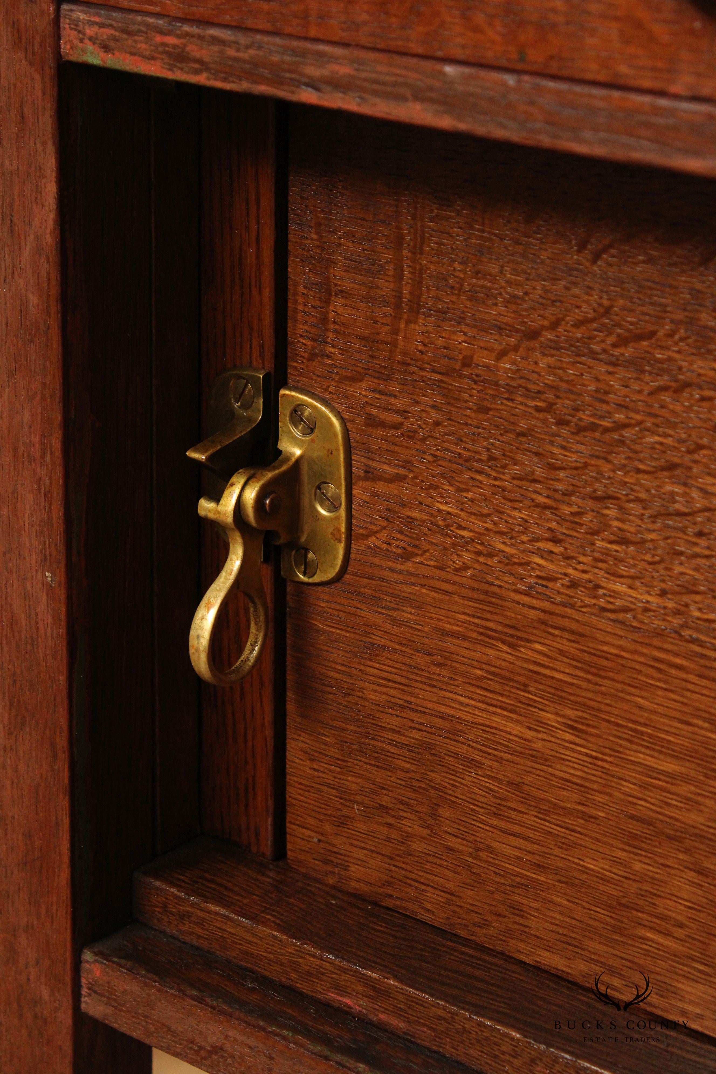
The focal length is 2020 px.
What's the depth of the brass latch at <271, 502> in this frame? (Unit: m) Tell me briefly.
Depth: 0.494 m.
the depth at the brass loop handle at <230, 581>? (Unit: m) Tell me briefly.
I'd estimate 0.498 m.
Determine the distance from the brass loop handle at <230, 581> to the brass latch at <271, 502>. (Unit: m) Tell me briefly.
I'd say 0.022 m.
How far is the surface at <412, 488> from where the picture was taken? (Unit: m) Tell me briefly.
Close to 0.486 m.
